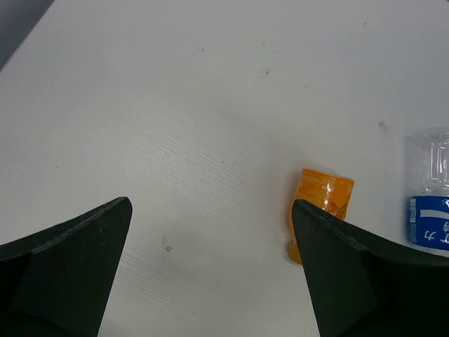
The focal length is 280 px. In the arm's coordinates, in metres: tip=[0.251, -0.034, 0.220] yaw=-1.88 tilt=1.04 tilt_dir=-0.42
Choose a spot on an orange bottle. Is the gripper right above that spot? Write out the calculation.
Orange bottle: pixel (327, 191)
Going straight down, the gripper lands at: (187, 208)
Error right in the picture ≈ 0.153 m
Error up in the picture ≈ 0.021 m
Picture right, in the arm's axes = (cos(yaw), sin(yaw)) = (cos(-1.88), sin(-1.88)) = (-0.304, -0.953)
Picture up, in the arm's axes = (-sin(yaw), cos(yaw)) = (0.953, -0.304)
Move = error right × picture right + error up × picture up = 0.153 × (-0.304, -0.953) + 0.021 × (0.953, -0.304) = (-0.026, -0.152) m
Goal = tip + move = (0.251, -0.034) + (-0.026, -0.152) = (0.225, -0.186) m
Distance to move = √((-0.026)² + (-0.152)²) = 0.154 m
Lined up (within 0.02 m)? 0.154 ≥ 0.02, so no
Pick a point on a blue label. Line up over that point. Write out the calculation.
Blue label: pixel (429, 210)
Going straight down, the gripper lands at: (187, 208)
Error right in the picture ≈ 0.311 m
Error up in the picture ≈ 0.000 m
Picture right, in the arm's axes = (cos(yaw), sin(yaw)) = (cos(-1.88), sin(-1.88)) = (-0.304, -0.953)
Picture up, in the arm's axes = (-sin(yaw), cos(yaw)) = (0.953, -0.304)
Move = error right × picture right + error up × picture up = 0.311 × (-0.304, -0.953) + 0.000 × (0.953, -0.304) = (-0.095, -0.296) m
Goal = tip + move = (0.251, -0.034) + (-0.095, -0.296) = (0.156, -0.330) m
Distance to move = √((-0.095)² + (-0.296)²) = 0.311 m
Lined up before moving (within 0.02 m)? 0.311 ≥ 0.02, so no
